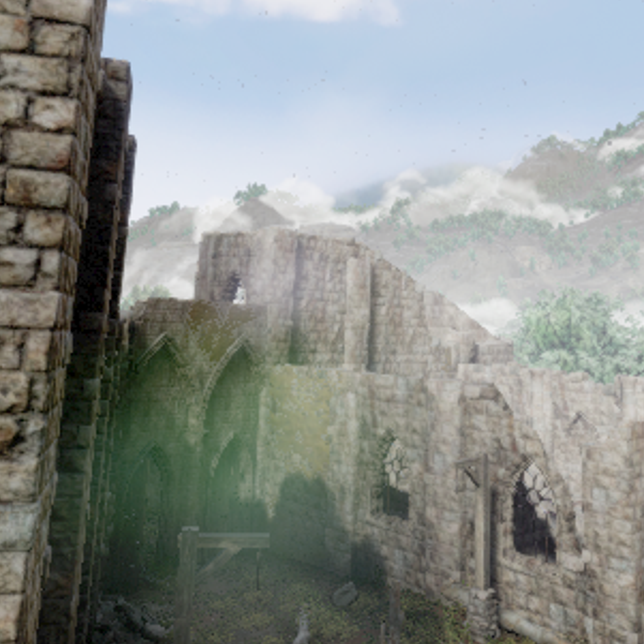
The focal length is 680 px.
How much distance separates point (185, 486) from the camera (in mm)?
27663

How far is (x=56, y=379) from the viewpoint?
247 inches

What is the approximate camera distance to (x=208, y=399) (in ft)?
92.1

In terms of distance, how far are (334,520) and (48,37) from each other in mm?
23844

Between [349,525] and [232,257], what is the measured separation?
43.5 feet

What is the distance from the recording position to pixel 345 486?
26.9m

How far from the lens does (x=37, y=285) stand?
5.69 meters

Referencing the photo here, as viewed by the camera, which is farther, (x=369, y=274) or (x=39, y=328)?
(x=369, y=274)

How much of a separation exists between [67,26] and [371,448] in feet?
73.3

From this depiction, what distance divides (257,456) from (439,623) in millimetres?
11454

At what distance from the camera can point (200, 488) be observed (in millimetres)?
28119

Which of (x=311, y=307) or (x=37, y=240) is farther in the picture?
(x=311, y=307)

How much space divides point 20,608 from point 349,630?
17.1 m

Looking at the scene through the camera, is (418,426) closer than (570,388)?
Yes

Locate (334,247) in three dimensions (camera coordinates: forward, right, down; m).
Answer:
(33.48, 0.61, -3.86)

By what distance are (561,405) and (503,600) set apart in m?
15.9

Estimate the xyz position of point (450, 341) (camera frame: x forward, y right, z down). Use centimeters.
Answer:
(4039, 734, 77)

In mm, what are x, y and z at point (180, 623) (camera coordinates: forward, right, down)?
(12601, -2363, 4829)

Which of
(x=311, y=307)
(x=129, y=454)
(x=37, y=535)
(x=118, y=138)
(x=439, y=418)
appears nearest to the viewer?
(x=37, y=535)

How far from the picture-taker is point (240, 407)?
2980 centimetres

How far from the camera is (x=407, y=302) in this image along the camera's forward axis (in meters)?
37.5

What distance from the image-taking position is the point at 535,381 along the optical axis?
36.8 meters

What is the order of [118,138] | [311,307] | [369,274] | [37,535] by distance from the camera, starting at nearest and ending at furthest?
1. [37,535]
2. [118,138]
3. [311,307]
4. [369,274]
